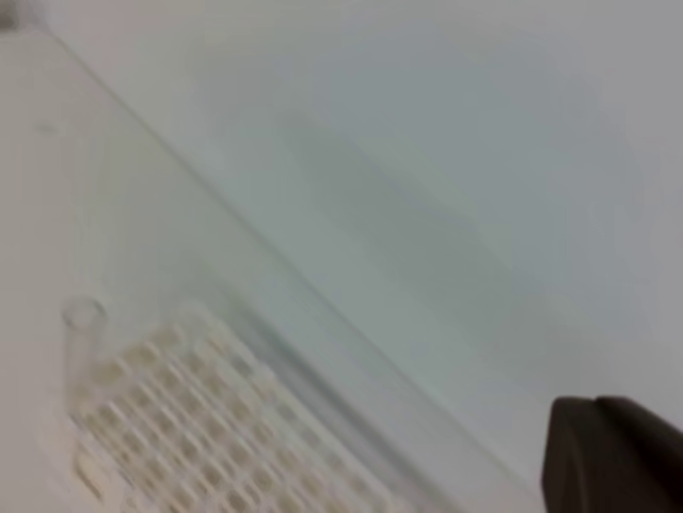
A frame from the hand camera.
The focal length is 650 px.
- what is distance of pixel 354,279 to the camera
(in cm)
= 48.1
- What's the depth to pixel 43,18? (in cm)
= 59.2
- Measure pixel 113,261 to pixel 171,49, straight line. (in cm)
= 16.7
